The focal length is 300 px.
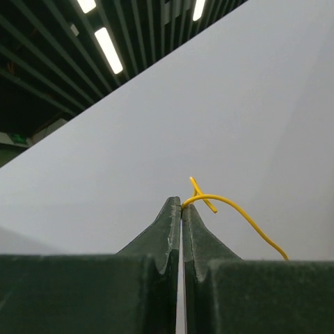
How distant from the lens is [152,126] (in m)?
0.695

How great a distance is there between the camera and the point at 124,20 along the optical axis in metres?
2.629

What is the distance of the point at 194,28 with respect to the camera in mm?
3560

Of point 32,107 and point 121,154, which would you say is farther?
point 32,107

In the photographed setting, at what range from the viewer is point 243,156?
0.700 metres

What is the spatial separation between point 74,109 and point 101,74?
1.819ft

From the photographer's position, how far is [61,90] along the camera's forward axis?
2936 mm

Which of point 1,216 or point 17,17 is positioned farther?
point 17,17

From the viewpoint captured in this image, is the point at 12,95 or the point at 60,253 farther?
the point at 12,95

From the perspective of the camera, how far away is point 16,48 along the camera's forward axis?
2.155 m

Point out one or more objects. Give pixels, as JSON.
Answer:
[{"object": "yellow cable", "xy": [243, 211]}]

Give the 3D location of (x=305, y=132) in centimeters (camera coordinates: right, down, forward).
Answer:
(33.3, -8.1, 70.1)

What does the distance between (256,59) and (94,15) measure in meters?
2.033

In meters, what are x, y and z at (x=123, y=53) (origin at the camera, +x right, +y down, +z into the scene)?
(-0.435, -1.148, 3.068)

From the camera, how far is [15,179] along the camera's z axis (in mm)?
689

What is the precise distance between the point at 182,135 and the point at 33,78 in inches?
90.14

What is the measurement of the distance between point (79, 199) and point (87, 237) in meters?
0.089

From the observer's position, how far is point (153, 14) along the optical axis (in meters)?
2.868
